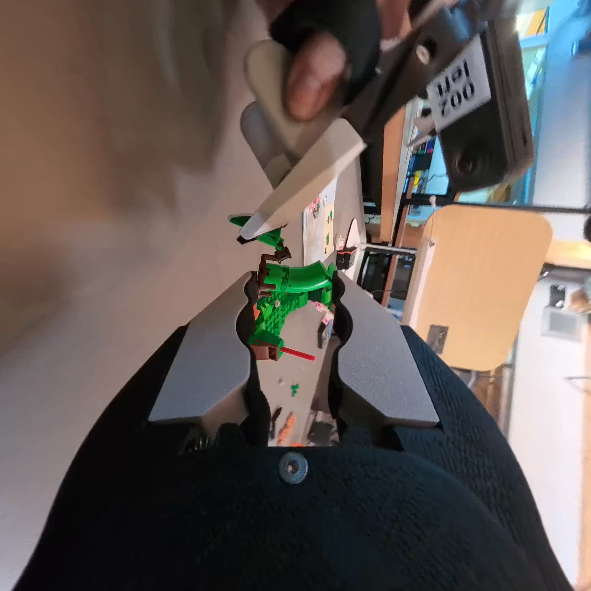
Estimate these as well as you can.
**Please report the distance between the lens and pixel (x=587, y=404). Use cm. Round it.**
Looks like 286 centimetres.

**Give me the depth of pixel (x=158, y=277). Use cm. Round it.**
I'd say 14 centimetres.

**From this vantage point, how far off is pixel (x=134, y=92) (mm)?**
Its depth is about 109 millimetres.

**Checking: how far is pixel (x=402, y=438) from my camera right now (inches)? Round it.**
The depth is 2 inches.

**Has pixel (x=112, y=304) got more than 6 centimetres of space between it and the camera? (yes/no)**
yes

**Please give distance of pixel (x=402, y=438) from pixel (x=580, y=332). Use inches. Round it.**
approx 183 inches

